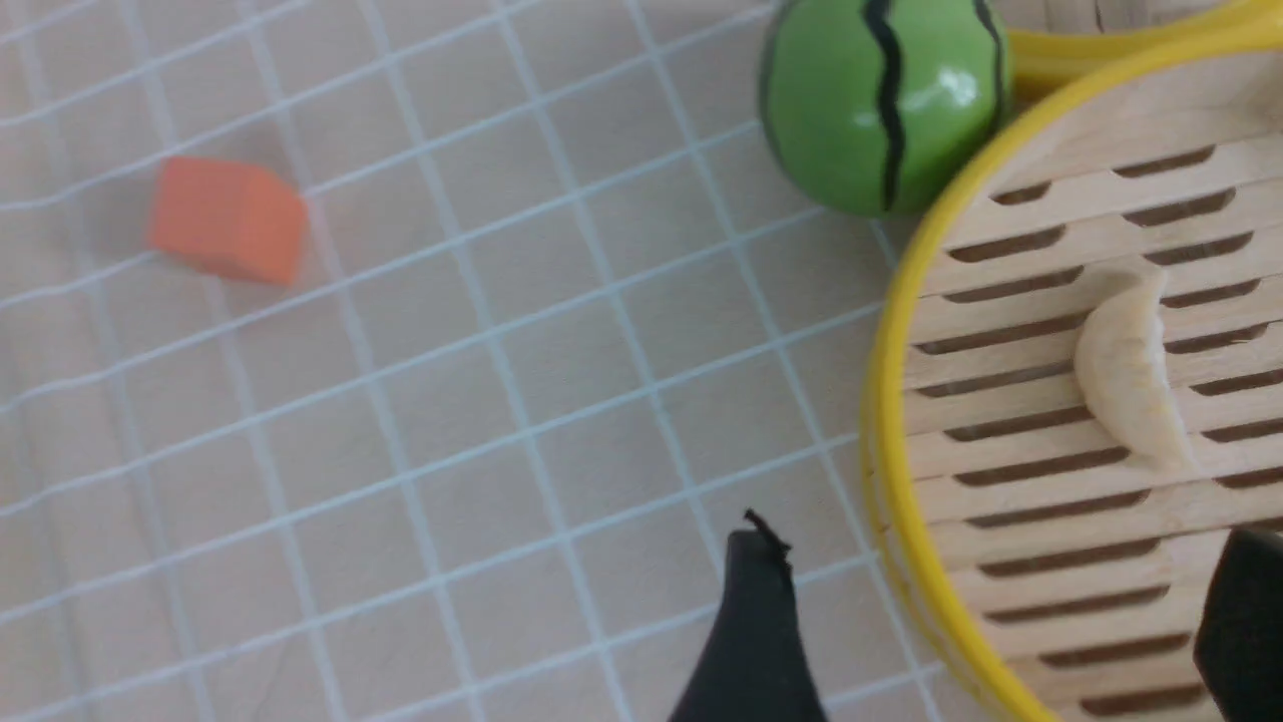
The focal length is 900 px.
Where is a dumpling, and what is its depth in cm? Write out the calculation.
Pixel: (1120, 362)
Opposite edges: (1116, 294), (1142, 459)
Apparent span = sqrt((1142 - 1116)**2 + (459 - 294)**2) = 167 px
Actual span ~ 4.6 cm
Depth = focal length * actual span / apparent span = 900 * 4.6 / 167 = 24.8 cm
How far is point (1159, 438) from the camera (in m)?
0.249
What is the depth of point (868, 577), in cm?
28.5
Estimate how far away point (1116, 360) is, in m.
0.249
